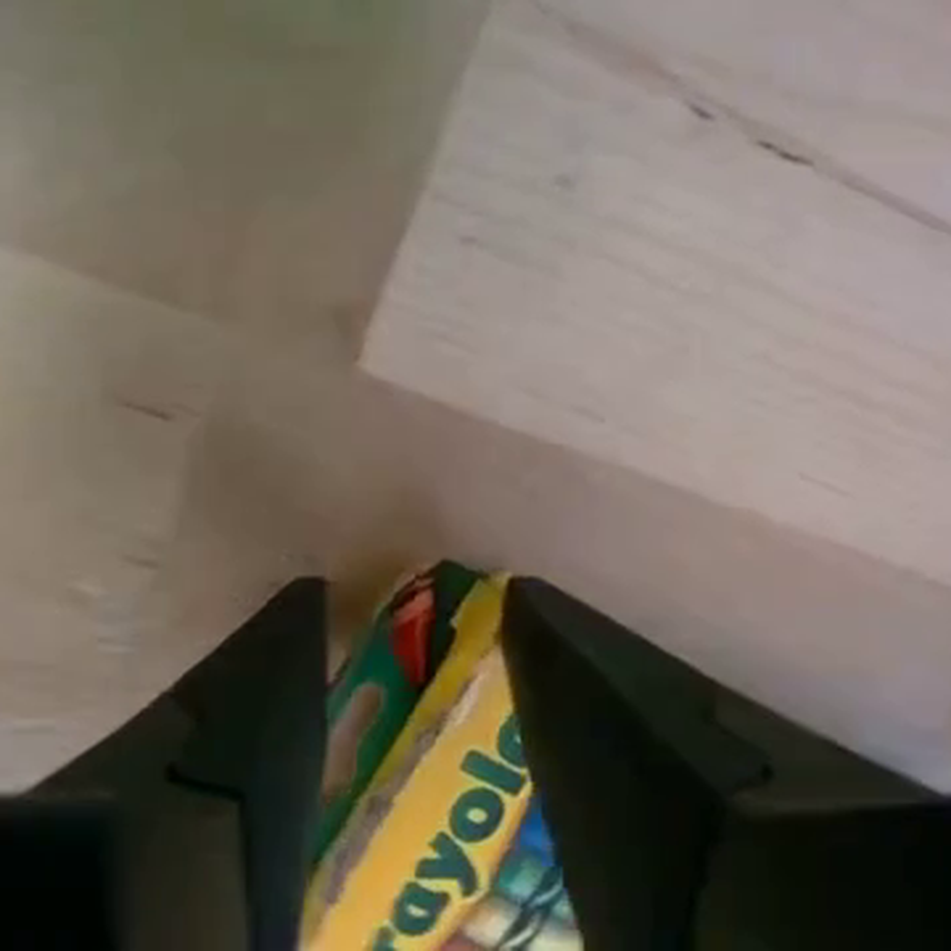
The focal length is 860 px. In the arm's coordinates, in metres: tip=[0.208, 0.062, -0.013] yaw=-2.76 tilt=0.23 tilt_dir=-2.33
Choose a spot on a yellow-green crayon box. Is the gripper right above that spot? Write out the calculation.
Yellow-green crayon box: at (429, 727)
Spot straight below the gripper: (431, 614)
Gap right in the image ≈ -0.002 m
Gap up in the image ≈ -0.011 m
Image right, in the arm's axes = (cos(yaw), sin(yaw)) = (cos(-2.76), sin(-2.76)) = (-0.928, -0.372)
Image up, in the arm's axes = (-sin(yaw), cos(yaw)) = (0.372, -0.928)
Move = gap right × image right + gap up × image up = -0.002 × (-0.928, -0.372) + (-0.011) × (0.372, -0.928) = (-0.002, 0.011) m
Goal = tip + move = (0.208, 0.062) + (-0.002, 0.011) = (0.206, 0.073) m
Length of the move = √((-0.002)² + 0.011²) = 0.011 m
Lined up (within 0.02 m)? 0.011 < 0.02, so yes
